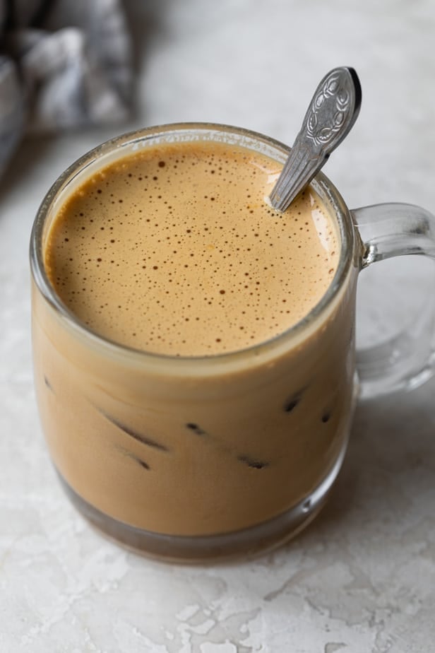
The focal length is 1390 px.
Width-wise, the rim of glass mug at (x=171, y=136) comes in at 3.4 in.
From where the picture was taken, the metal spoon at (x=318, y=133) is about 14.1 in away.
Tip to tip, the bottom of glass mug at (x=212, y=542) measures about 2.5 in.
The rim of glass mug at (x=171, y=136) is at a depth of 15.5 in.
